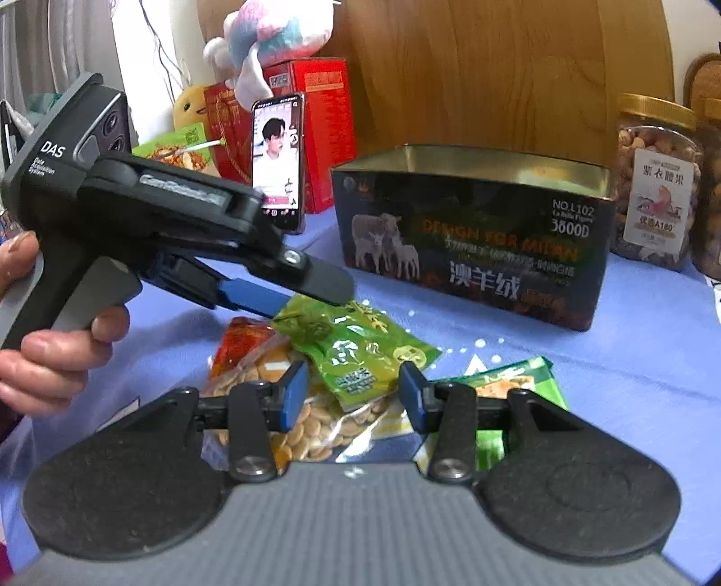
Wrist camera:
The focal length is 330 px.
the depth at the open dark tin seen at (x=473, y=235)? Use cm.
=> 19.9 cm
nearer the camera? the green snack packet seen at (x=360, y=347) or the phone seen at (x=277, y=157)
=> the green snack packet
depth check: the orange packet seen at (x=238, y=342) beyond the red box seen at (x=325, y=131)? True or false?
=> false
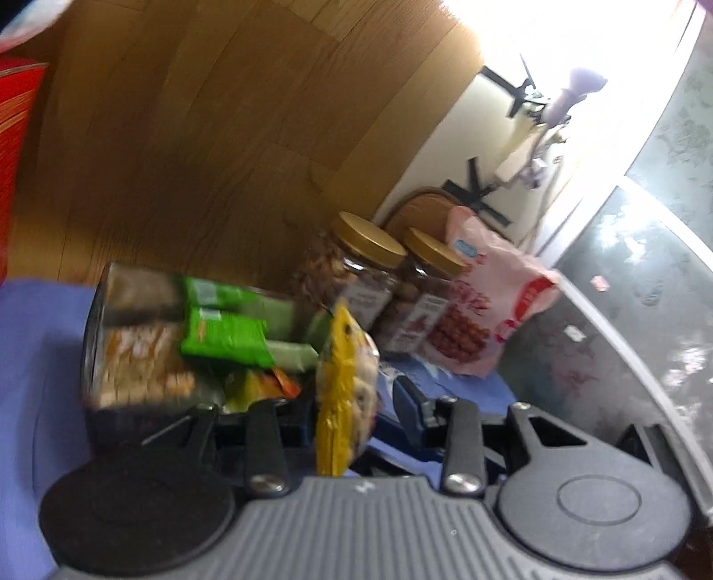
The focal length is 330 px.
the depth at the pink snack bag seen at (x=490, y=304)? Use cm.
=> 48.9 cm
nearer the camera? the spot at pixel (x=543, y=171) or the spot at pixel (x=210, y=163)
=> the spot at pixel (x=210, y=163)
depth check: the spot at pixel (x=535, y=182) beyond the spot at pixel (x=347, y=308)? True or false?
=> true
